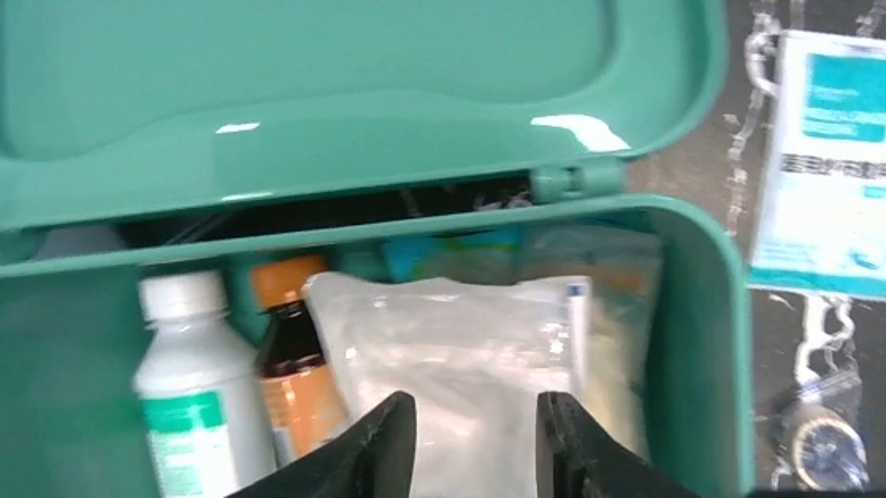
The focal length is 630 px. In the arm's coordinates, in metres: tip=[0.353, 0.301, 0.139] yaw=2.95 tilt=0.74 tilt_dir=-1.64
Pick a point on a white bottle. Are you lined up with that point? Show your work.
White bottle: at (192, 405)
Spot straight below the gripper: (496, 357)
Error right in the picture ≈ -0.116 m
Error up in the picture ≈ -0.023 m
Picture right, in the arm's axes = (cos(yaw), sin(yaw)) = (cos(2.95), sin(2.95)) = (-0.982, 0.190)
Picture up, in the arm's axes = (-sin(yaw), cos(yaw)) = (-0.190, -0.982)
Move = error right · picture right + error up · picture up = -0.116 · (-0.982, 0.190) + (-0.023) · (-0.190, -0.982) = (0.118, 0.001) m
New position = tip + move = (0.353, 0.301) + (0.118, 0.001) = (0.471, 0.302) m
Length of the move = √(0.118² + 0.001²) = 0.118 m
Lined up (within 0.02 m)? 0.118 ≥ 0.02, so no
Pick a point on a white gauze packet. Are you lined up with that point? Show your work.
White gauze packet: at (460, 351)
Spot straight below the gripper: (496, 357)
Error right in the picture ≈ -0.012 m
Error up in the picture ≈ 0.002 m
Picture right, in the arm's axes = (cos(yaw), sin(yaw)) = (cos(2.95), sin(2.95)) = (-0.982, 0.190)
Picture up, in the arm's axes = (-sin(yaw), cos(yaw)) = (-0.190, -0.982)
Move = error right · picture right + error up · picture up = -0.012 · (-0.982, 0.190) + 0.002 · (-0.190, -0.982) = (0.011, -0.004) m
New position = tip + move = (0.353, 0.301) + (0.011, -0.004) = (0.364, 0.297) m
Length of the move = √(0.011² + (-0.004)²) = 0.012 m
Lined up (within 0.02 m)? 0.012 < 0.02, so yes
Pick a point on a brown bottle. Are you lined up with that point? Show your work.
Brown bottle: at (290, 373)
Spot straight below the gripper: (496, 357)
Error right in the picture ≈ -0.077 m
Error up in the picture ≈ -0.010 m
Picture right, in the arm's axes = (cos(yaw), sin(yaw)) = (cos(2.95), sin(2.95)) = (-0.982, 0.190)
Picture up, in the arm's axes = (-sin(yaw), cos(yaw)) = (-0.190, -0.982)
Move = error right · picture right + error up · picture up = -0.077 · (-0.982, 0.190) + (-0.010) · (-0.190, -0.982) = (0.078, -0.005) m
New position = tip + move = (0.353, 0.301) + (0.078, -0.005) = (0.431, 0.296) m
Length of the move = √(0.078² + (-0.005)²) = 0.078 m
Lined up (within 0.02 m)? 0.078 ≥ 0.02, so no
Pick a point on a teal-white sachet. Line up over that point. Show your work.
Teal-white sachet: at (840, 162)
Spot straight below the gripper: (496, 357)
Error right in the picture ≈ 0.132 m
Error up in the picture ≈ 0.071 m
Picture right, in the arm's axes = (cos(yaw), sin(yaw)) = (cos(2.95), sin(2.95)) = (-0.982, 0.190)
Picture up, in the arm's axes = (-sin(yaw), cos(yaw)) = (-0.190, -0.982)
Move = error right · picture right + error up · picture up = 0.132 · (-0.982, 0.190) + 0.071 · (-0.190, -0.982) = (-0.143, -0.045) m
New position = tip + move = (0.353, 0.301) + (-0.143, -0.045) = (0.210, 0.256) m
Length of the move = √((-0.143)² + (-0.045)²) = 0.150 m
Lined up before the move (within 0.02 m)? 0.150 ≥ 0.02, so no
